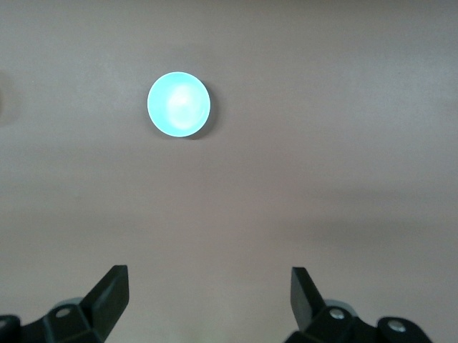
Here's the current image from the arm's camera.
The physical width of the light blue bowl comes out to 119 millimeters.
